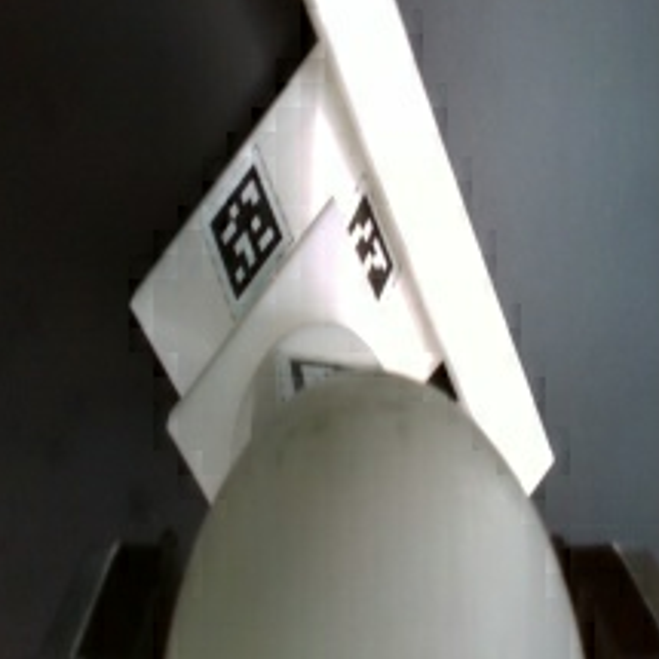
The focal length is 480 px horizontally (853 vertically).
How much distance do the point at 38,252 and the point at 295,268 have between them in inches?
4.35

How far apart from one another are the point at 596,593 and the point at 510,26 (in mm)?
136

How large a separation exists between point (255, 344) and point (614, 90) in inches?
6.39

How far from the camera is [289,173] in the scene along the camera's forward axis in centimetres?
16.5

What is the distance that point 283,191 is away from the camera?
164 millimetres

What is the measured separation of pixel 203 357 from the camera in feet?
0.56

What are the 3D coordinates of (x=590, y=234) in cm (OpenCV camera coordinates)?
(11.1, -2.3, 20.7)

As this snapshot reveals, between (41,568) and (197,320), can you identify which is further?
(41,568)

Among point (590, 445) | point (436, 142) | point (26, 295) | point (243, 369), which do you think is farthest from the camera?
point (590, 445)

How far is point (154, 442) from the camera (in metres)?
0.20

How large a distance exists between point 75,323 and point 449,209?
0.456 ft

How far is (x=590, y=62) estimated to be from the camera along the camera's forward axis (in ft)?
0.63

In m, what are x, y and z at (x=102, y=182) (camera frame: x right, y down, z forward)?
(-0.082, -0.030, 0.175)

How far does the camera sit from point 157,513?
0.20 metres

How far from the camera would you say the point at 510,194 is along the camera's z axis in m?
0.20

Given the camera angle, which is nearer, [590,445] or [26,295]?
[26,295]

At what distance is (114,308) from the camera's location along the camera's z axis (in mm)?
184
